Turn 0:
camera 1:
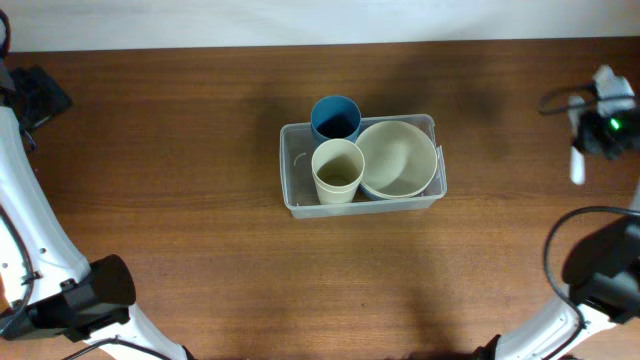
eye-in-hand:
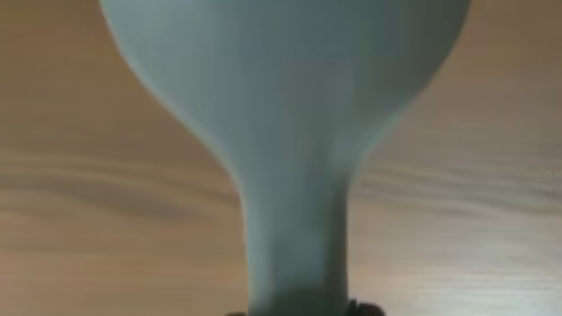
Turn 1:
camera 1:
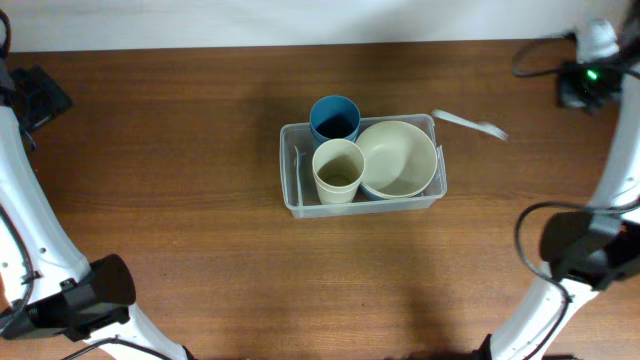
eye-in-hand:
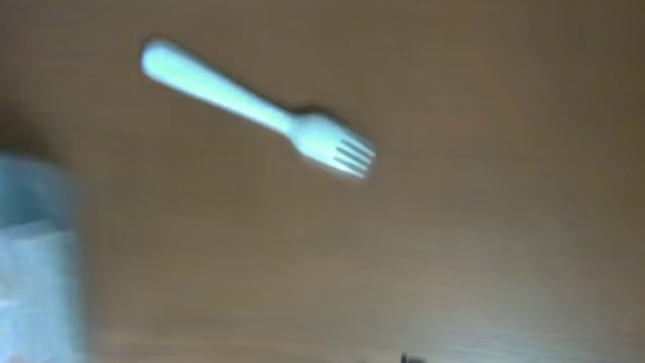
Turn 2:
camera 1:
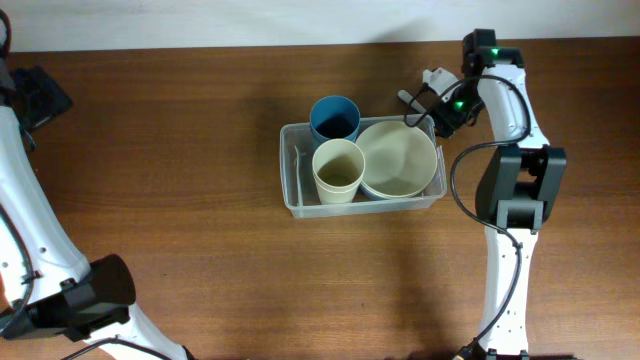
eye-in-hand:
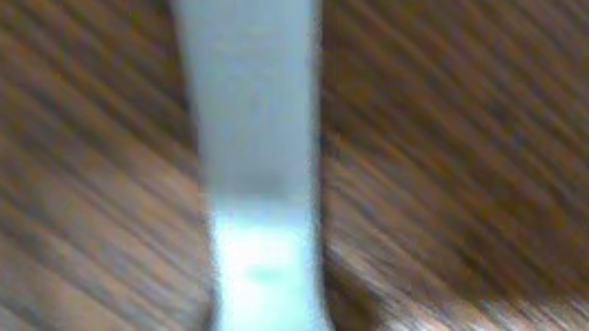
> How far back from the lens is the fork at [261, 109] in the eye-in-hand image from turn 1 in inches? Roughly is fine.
13
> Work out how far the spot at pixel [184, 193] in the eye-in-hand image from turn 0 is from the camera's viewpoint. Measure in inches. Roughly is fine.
11
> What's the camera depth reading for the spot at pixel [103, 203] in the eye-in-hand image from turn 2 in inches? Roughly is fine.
4
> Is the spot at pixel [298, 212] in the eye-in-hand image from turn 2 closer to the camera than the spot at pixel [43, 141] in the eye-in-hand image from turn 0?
yes
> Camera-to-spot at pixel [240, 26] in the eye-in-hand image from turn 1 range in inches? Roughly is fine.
13
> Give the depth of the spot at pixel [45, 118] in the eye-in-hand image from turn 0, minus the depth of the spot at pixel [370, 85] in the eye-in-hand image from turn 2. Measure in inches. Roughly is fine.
7
